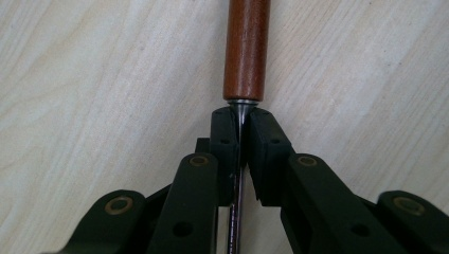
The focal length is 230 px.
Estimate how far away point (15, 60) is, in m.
0.116
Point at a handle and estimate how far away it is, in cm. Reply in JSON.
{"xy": [248, 18], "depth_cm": 8.5}
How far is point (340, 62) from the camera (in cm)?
10.9
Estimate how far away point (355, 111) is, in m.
0.110
